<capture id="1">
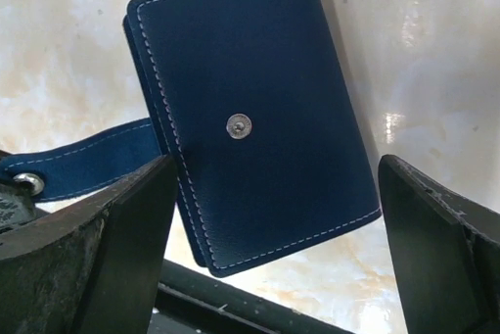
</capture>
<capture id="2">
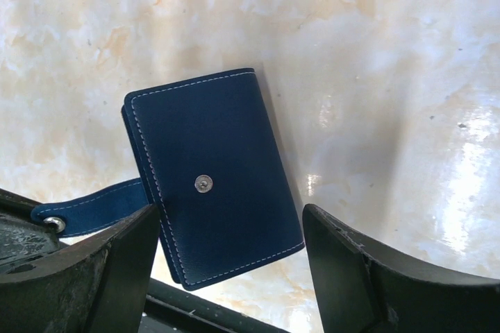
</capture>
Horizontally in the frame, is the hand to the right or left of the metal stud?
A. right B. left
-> A.
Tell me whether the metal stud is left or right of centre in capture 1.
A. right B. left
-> B.
